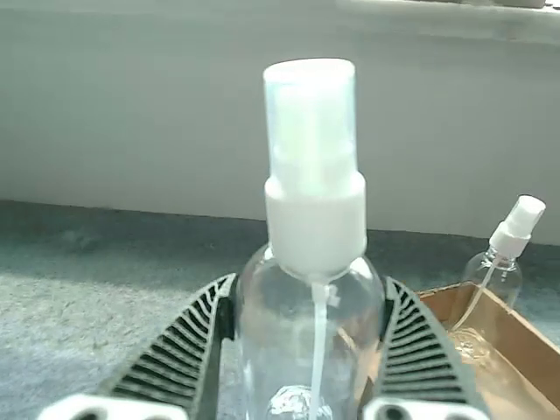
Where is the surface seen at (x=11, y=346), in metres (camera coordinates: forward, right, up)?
(0.327, -0.231, -0.113)

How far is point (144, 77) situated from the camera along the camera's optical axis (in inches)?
18.00

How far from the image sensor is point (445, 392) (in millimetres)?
81

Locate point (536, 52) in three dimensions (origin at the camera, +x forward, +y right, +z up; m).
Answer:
(0.419, 0.262, 0.168)

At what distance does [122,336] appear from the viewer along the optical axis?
0.344m

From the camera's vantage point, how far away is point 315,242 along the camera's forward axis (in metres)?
0.094

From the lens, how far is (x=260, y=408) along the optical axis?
12.3 cm

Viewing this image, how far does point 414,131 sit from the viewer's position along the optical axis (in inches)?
18.33

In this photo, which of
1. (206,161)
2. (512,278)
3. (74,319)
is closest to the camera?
(512,278)

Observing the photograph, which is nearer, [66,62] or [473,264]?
[473,264]

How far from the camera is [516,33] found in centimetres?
41.0

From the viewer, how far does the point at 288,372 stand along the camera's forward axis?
0.367ft

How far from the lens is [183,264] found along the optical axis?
439 mm

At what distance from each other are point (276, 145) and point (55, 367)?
12.66 inches

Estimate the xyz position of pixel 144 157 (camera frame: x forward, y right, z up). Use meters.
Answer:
(0.504, -0.185, 0.067)

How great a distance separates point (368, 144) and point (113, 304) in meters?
0.329

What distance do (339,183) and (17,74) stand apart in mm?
527

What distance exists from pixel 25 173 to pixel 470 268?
1.790ft

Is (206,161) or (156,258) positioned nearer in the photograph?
(156,258)

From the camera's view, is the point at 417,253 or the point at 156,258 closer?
the point at 156,258

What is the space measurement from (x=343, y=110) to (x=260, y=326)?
6.3 cm

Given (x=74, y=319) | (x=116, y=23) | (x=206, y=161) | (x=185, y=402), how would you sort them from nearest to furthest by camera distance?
(x=185, y=402)
(x=74, y=319)
(x=116, y=23)
(x=206, y=161)

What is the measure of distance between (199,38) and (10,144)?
0.288m
